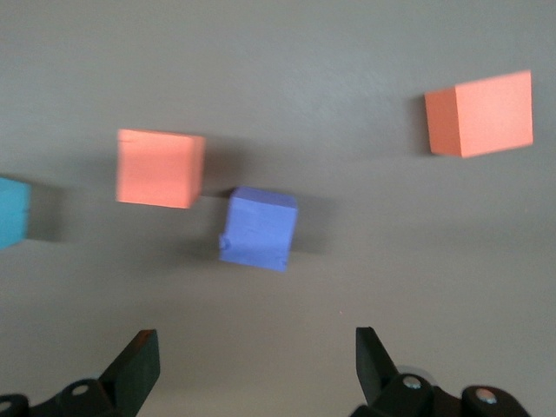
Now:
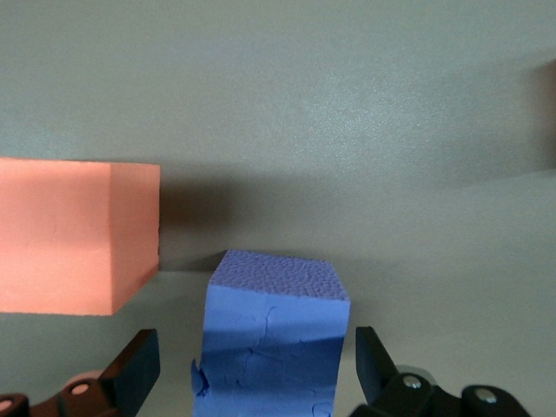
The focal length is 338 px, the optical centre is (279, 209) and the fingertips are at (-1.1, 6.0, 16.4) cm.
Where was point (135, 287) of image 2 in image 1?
[192, 200]
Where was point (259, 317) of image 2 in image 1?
[255, 213]
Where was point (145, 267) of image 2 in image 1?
[196, 192]
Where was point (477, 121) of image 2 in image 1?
[380, 124]
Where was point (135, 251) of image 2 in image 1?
[193, 183]
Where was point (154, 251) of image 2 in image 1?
[200, 184]
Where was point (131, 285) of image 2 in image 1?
[191, 198]
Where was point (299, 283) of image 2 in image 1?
[275, 201]
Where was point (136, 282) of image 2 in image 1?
[193, 198]
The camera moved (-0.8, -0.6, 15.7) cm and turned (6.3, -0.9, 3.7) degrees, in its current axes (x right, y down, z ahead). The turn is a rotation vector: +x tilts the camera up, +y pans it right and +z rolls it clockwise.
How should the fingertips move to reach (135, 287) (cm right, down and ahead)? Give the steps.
Match in image 1: (192, 200)
Lens distortion: small
Corrected for the turn = (192, 200) rotated by (-6.3, 0.9, -3.7) degrees = (198, 243)
Shift in x = 198 - 135 = 63 px
Pixels from centre = 198 - 279 = -81 px
Depth = (focal length * move right - pixels from centre * move ahead) / shift = (338 * (-0.8) - (-81) * 15.7) / 63 = (-270.4 - (-1271.7)) / 63 = 1001.3 / 63 = 15.9 cm
Right of the camera = (x - centre x) * depth / focal length = (135 - 279) * 15.9 / 338 = -6.8 cm
Down from the camera = (y - centre y) * depth / focal length = (287 - 209) * 15.9 / 338 = 3.7 cm
Offset = (right, down, depth) - fingertips = (-6.8, 3.7, 15.9) - (-1.1, 6.0, 16.4) = (-5.7, -2.3, -0.5) cm
Is that point where the fingertips would close? no
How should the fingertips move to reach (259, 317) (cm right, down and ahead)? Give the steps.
Match in image 1: (255, 213)
Lens distortion: small
Corrected for the turn = (255, 213) rotated by (-6.3, 0.9, -3.7) degrees = (262, 252)
Shift in y = 252 - 317 = -65 px
Pixels from centre = 252 - 209 = 43 px
Depth = (focal length * move down - pixels from centre * move ahead) / shift = (338 * (-0.6) - 43 * 15.7) / (-65) = (-202.8 - 675.1) / (-65) = -877.9 / (-65) = 13.5 cm
Right of the camera = (x - centre x) * depth / focal length = (259 - 279) * 13.5 / 338 = -0.8 cm
Down from the camera = (y - centre y) * depth / focal length = (317 - 209) * 13.5 / 338 = 4.3 cm
Offset = (right, down, depth) - fingertips = (-0.8, 4.3, 13.5) - (-1.1, 6.0, 16.4) = (0.3, -1.7, -2.9) cm
Is that point where the fingertips would close? no
